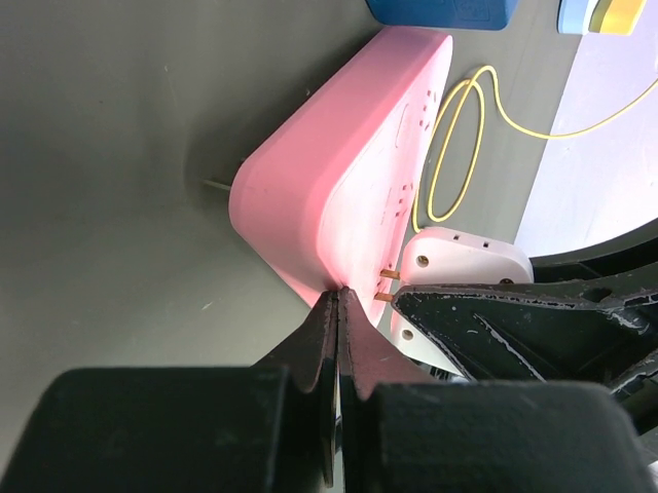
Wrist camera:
the blue cube socket left/right from fingers:
right 4.5 centimetres
the blue cube socket axial distance ahead of gripper:
8.6 centimetres
